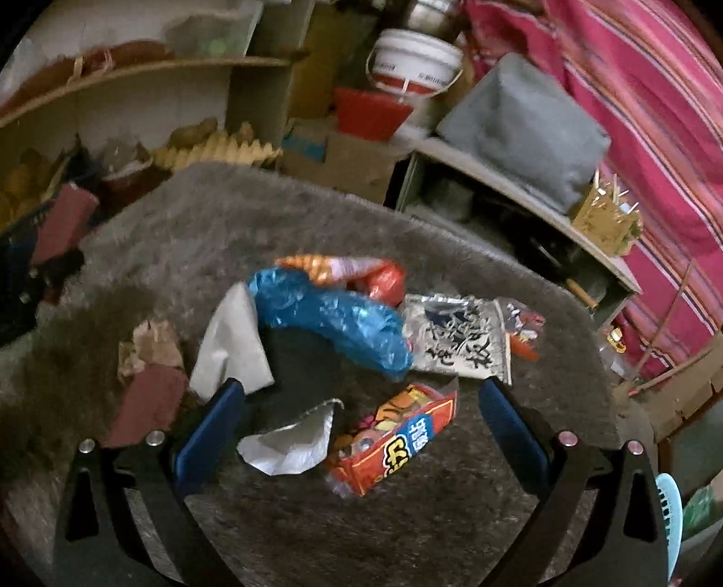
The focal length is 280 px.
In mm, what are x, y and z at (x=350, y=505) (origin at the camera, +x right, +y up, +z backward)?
(-7, -131, -141)

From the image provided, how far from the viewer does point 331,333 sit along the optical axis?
0.500 feet

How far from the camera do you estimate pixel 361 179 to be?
0.650m

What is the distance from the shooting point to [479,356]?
0.698ft

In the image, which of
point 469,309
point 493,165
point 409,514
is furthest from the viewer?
point 493,165

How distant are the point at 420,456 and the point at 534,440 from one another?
0.132m

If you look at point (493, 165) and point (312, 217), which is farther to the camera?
point (493, 165)

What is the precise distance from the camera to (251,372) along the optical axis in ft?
0.397

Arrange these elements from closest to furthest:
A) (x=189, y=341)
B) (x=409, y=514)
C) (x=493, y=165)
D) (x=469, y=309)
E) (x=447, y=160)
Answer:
(x=409, y=514), (x=189, y=341), (x=469, y=309), (x=447, y=160), (x=493, y=165)

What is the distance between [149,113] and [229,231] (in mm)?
604

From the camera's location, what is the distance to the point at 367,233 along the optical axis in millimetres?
349

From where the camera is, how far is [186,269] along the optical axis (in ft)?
0.797

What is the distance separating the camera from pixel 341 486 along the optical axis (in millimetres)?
149

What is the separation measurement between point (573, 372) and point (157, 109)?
1.024m

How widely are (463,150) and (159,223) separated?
2.740 ft

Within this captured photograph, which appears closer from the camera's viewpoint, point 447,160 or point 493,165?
point 447,160

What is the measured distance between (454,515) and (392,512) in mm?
46

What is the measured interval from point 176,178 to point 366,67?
768 millimetres

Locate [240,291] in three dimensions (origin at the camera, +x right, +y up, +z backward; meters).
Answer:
(-0.064, 0.001, -0.142)

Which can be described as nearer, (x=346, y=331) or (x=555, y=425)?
(x=346, y=331)

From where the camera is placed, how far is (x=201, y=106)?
0.615 m

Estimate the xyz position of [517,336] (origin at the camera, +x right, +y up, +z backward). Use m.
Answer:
(0.144, -0.039, -0.234)

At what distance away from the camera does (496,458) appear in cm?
18.1
